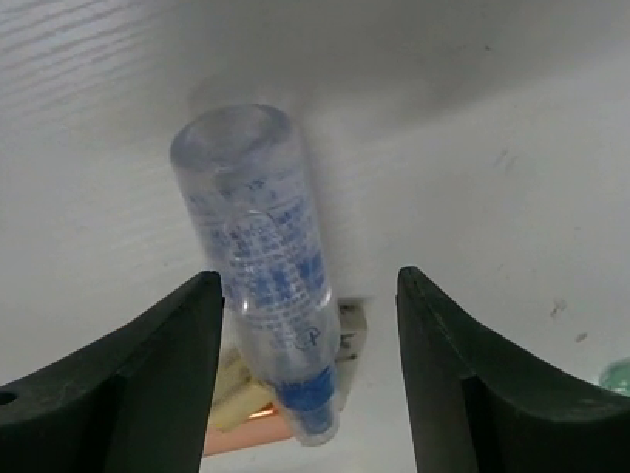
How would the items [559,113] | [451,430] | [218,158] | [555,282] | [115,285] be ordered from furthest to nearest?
[555,282]
[115,285]
[559,113]
[218,158]
[451,430]

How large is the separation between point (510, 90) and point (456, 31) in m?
0.026

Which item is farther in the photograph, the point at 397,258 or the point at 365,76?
the point at 397,258

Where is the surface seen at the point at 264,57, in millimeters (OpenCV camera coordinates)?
(-13, -47, 158)

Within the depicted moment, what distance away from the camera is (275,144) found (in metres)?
0.151

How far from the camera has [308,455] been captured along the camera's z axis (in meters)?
0.302

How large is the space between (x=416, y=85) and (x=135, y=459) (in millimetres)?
122

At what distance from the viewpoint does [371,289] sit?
0.224m

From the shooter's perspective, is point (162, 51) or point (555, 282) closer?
point (162, 51)

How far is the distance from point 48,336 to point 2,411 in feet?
0.541

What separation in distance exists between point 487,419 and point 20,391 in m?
0.059

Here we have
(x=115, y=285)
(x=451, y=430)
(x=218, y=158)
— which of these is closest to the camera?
(x=451, y=430)

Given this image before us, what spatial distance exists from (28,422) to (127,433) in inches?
0.88

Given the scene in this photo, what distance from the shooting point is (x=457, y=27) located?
15.8 centimetres

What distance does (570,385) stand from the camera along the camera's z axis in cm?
7.9

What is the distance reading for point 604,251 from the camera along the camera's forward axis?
0.225 m

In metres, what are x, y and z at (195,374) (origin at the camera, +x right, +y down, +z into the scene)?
(-0.023, 0.027, 0.120)

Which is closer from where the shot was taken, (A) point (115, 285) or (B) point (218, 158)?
(B) point (218, 158)

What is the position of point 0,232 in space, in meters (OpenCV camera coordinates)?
(-0.096, -0.001, 0.188)

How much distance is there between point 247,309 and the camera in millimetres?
177

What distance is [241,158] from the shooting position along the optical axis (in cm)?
14.9

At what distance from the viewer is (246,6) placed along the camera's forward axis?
0.486 feet

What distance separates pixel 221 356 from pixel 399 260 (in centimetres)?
7.9
